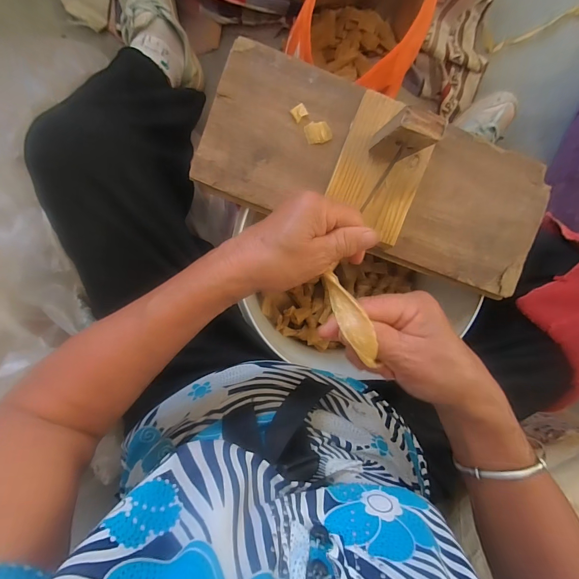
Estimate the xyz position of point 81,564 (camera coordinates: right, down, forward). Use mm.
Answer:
(-94, 125, 155)

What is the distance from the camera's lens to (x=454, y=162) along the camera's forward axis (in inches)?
15.00

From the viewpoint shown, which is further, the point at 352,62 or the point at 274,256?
the point at 352,62

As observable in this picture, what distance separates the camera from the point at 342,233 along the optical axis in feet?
0.858

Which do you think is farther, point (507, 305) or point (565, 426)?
point (565, 426)

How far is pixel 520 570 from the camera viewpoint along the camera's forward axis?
25.5cm

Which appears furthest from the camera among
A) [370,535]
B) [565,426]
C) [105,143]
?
[565,426]

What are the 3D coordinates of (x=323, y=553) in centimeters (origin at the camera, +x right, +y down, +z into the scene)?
(1.9, 15.2, 19.7)

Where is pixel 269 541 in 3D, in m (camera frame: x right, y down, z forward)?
(-0.011, 0.136, 0.185)

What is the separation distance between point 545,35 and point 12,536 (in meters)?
1.074

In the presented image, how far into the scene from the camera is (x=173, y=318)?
9.77 inches

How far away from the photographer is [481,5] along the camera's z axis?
62.3 cm

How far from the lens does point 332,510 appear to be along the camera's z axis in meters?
0.225

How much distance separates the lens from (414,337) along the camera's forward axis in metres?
0.239

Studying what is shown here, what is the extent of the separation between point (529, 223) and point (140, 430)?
49.0 centimetres

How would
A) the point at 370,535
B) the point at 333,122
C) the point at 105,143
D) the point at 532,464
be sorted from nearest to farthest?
1. the point at 370,535
2. the point at 532,464
3. the point at 105,143
4. the point at 333,122

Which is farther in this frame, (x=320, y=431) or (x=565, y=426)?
(x=565, y=426)

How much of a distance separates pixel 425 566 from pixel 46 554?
210 mm

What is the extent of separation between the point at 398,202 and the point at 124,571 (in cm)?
35.8

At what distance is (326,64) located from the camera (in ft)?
2.005

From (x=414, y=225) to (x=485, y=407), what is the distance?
213mm

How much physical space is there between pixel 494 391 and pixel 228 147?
328 mm

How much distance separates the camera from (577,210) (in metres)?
0.586
